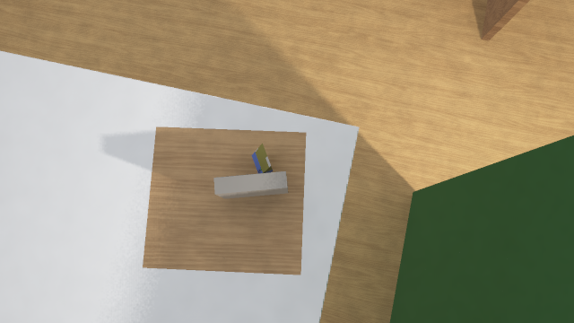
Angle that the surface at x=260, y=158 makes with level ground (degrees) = 68
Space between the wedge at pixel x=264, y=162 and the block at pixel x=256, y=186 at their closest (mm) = 9
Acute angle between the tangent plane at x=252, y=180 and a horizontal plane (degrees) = 0
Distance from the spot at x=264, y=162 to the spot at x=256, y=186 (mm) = 79
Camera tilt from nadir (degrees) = 10
